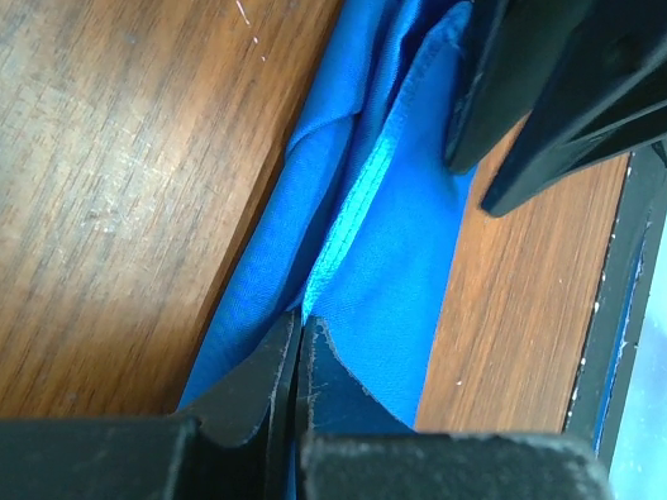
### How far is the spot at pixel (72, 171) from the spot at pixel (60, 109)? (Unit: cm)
That's roughly 1.3 centimetres.

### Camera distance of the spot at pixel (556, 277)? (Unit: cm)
The spot at pixel (556, 277) sits about 30.8 centimetres away.

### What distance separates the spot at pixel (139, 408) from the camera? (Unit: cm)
Roughly 12.5 centimetres.

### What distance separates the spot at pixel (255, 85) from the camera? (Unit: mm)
Roughly 139 millimetres.

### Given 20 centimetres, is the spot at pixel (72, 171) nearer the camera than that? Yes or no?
yes

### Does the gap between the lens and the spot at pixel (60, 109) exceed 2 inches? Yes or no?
yes

